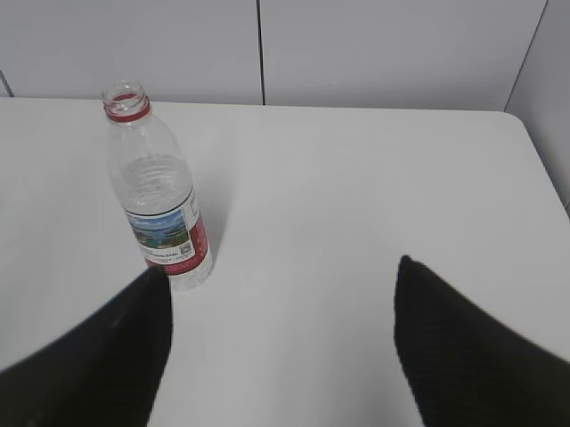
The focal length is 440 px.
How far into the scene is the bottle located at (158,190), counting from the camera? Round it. Maybe 14 inches.
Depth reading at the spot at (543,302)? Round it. Estimated at 17 inches.
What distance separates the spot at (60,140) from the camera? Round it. Somewhere near 25 inches.
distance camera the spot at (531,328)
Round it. Roughly 16 inches.
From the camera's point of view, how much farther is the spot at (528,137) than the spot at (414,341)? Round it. By about 20 inches.
